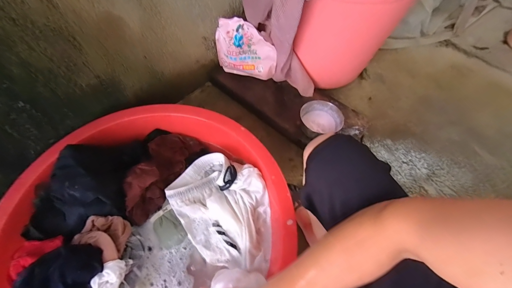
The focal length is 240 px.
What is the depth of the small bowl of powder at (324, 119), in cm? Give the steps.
Opposite edges: (300, 117), (344, 117)
True size ~ 14.8 cm
Size in the image = 344 - 300 = 44 px
Distance from the camera = focal length * true size / size in the image = 240 * 14.8 / 44 = 80.7 cm
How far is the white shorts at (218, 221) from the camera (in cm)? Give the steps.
Opposite edges: (218, 153), (218, 266)
True size ~ 29.1 cm
Size in the image = 266 - 153 = 113 px
Distance from the camera = focal length * true size / size in the image = 240 * 29.1 / 113 = 61.8 cm
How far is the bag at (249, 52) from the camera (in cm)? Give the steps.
Opposite edges: (241, 18), (241, 75)
True size ~ 19.9 cm
Size in the image = 75 - 18 = 57 px
Distance from the camera = focal length * true size / size in the image = 240 * 19.9 / 57 = 83.8 cm
